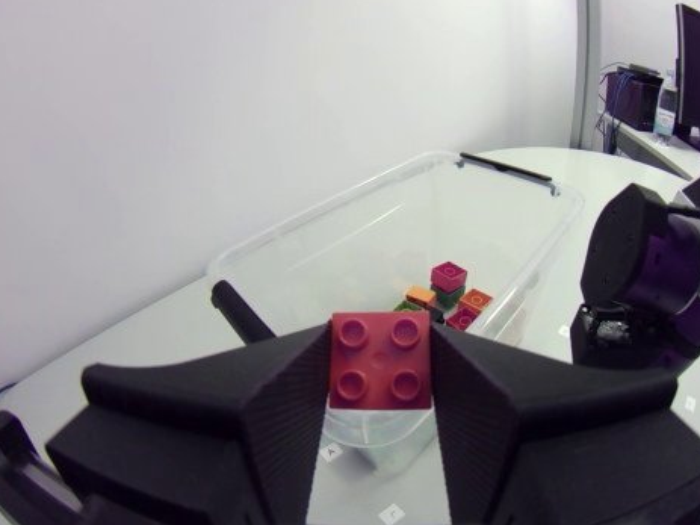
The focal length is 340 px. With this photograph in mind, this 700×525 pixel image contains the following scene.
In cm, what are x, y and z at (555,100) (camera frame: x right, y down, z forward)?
(78.1, -61.6, 103.4)

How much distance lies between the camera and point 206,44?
0.395 m

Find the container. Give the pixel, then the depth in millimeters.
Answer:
[516,185], 301 millimeters

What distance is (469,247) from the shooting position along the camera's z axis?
38.4 centimetres

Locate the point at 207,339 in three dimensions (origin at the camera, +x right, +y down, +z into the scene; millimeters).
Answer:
(-193, 105, 429)

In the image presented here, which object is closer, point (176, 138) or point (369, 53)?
point (176, 138)

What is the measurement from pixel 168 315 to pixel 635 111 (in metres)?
1.533

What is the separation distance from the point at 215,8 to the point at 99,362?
1.816ft

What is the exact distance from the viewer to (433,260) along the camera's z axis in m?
0.420

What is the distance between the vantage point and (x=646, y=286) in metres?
0.120

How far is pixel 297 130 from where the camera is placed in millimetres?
550

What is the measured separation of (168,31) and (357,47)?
0.337m

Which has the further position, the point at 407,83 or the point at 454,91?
the point at 454,91

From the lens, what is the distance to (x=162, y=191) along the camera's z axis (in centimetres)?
45.8

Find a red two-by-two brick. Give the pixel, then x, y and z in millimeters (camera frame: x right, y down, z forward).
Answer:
(381, 357), at (9, 29, 100)

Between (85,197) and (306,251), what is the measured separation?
36.7 centimetres

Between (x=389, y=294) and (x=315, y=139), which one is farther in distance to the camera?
(x=315, y=139)

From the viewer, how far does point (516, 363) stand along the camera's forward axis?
0.060 m

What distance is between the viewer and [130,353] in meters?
0.421
